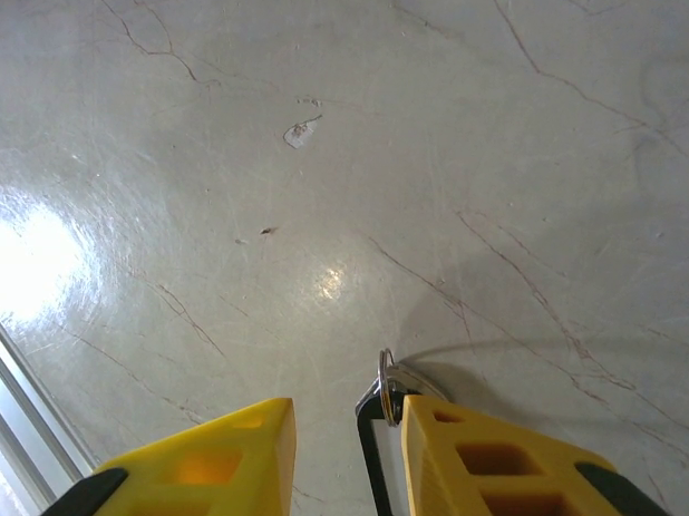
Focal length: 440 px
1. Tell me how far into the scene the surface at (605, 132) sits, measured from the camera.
Its depth is about 81 millimeters.
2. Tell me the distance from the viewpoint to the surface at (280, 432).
77 millimeters from the camera.
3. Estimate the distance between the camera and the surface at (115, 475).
It's roughly 63 millimeters from the lens.
